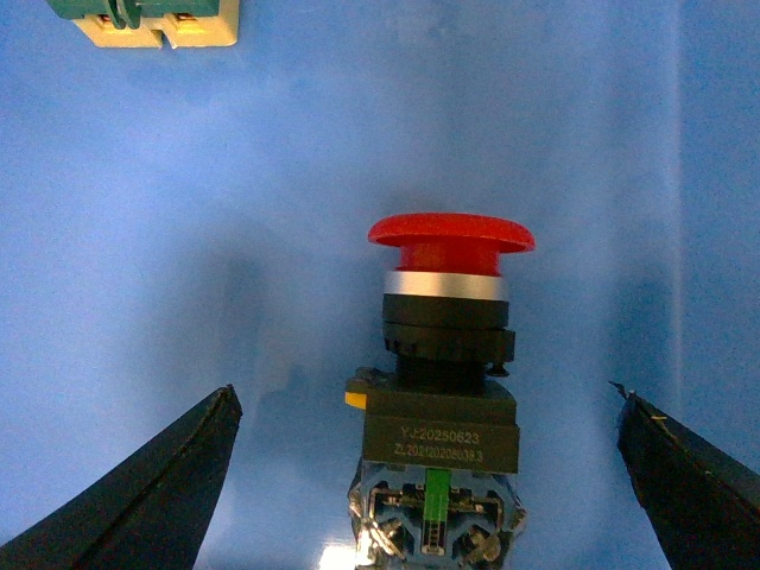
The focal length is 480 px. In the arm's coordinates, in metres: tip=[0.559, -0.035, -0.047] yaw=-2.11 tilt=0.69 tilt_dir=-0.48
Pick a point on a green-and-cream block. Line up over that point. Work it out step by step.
Green-and-cream block: at (149, 18)
Spot straight below the gripper: (421, 392)
Gap right in the picture: about -0.073 m
Gap up in the picture: about 0.097 m
Picture right, in the arm's axes = (cos(yaw), sin(yaw)) = (cos(-2.11), sin(-2.11)) = (-0.513, -0.858)
Picture up, in the arm's axes = (-sin(yaw), cos(yaw)) = (0.858, -0.513)
Move = gap right * picture right + gap up * picture up = -0.073 * (-0.513, -0.858) + 0.097 * (0.858, -0.513) = (0.121, 0.013) m
Goal = tip + move = (0.559, -0.035) + (0.121, 0.013) = (0.680, -0.022) m
Distance to move = sqrt(0.121^2 + 0.013^2) = 0.122 m
Lined up before the move (within 0.02 m)? 0.122 >= 0.02, so no
